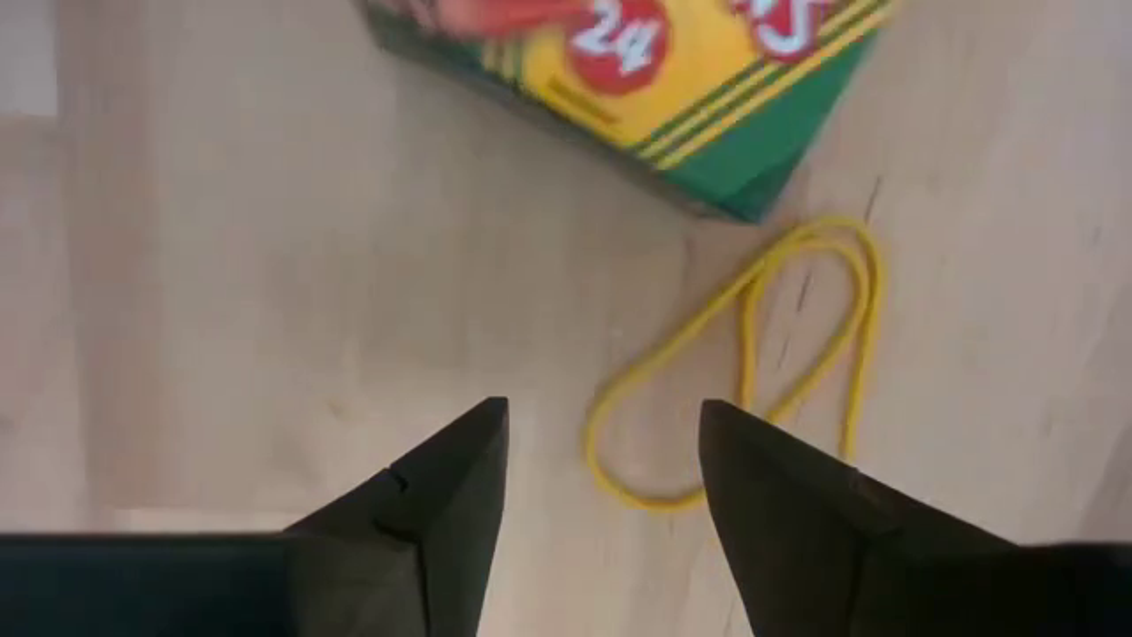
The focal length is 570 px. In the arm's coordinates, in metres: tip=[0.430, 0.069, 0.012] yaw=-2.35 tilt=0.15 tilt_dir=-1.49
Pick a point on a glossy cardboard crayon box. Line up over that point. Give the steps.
Glossy cardboard crayon box: pixel (697, 82)
Where the gripper would land: (603, 382)
Gap right in the image ≈ 0.009 m
Gap up in the image ≈ 0.058 m
Image right, in the arm's axes = (cos(yaw), sin(yaw)) = (cos(-2.35), sin(-2.35)) = (-0.703, -0.711)
Image up, in the arm's axes = (-sin(yaw), cos(yaw)) = (0.711, -0.703)
Move = gap right · image right + gap up · image up = 0.009 · (-0.703, -0.711) + 0.058 · (0.711, -0.703) = (0.035, -0.047) m
Target = tip + move = (0.430, 0.069) + (0.035, -0.047) = (0.465, 0.022) m
Length of the move = √(0.035² + (-0.047)²) = 0.059 m
Lined up before moving (within 0.02 m)? 0.059 ≥ 0.02, so no
